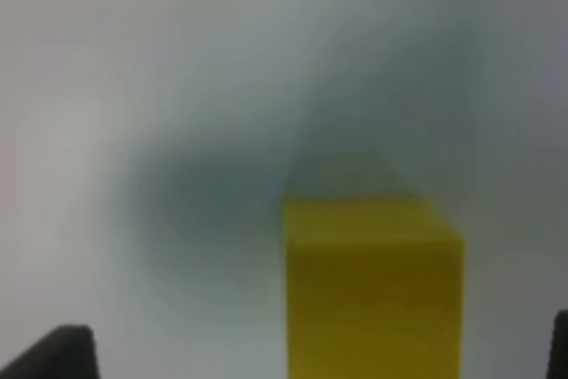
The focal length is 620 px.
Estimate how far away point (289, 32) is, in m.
0.16
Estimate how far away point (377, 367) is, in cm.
14.2
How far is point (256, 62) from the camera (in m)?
0.17
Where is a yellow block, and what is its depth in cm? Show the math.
Position in the image: (376, 262)
Edges: (287, 302), (461, 299)
Apparent span = √((461 − 287)² + (302 − 299)²) = 174 px
Physical span ≈ 3.9 cm
Distance from the camera = focal length × physical span ÷ apparent span = 620 × 3.9 ÷ 174 = 13.9 cm
